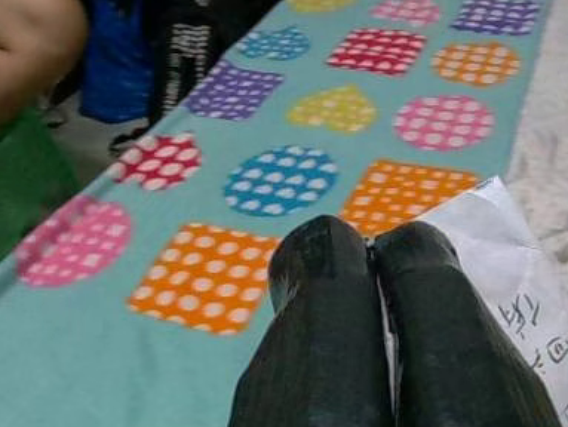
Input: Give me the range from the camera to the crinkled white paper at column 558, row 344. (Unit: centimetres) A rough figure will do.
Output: 11
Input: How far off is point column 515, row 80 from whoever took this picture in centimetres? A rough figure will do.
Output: 83
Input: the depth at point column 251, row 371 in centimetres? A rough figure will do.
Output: 7
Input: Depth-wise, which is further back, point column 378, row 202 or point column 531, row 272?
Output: point column 378, row 202
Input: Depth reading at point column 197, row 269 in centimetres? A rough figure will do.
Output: 63
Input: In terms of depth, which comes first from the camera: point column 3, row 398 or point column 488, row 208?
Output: point column 488, row 208
